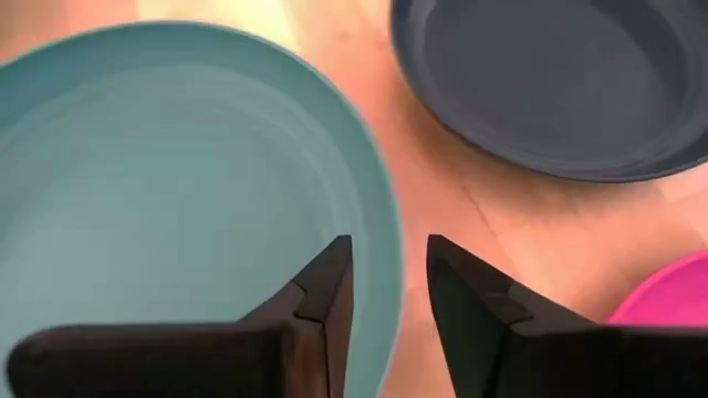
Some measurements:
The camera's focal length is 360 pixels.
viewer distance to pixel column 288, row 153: 19.5 centimeters
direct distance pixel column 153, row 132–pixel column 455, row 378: 20.2 centimeters
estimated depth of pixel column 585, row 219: 18.5 centimeters
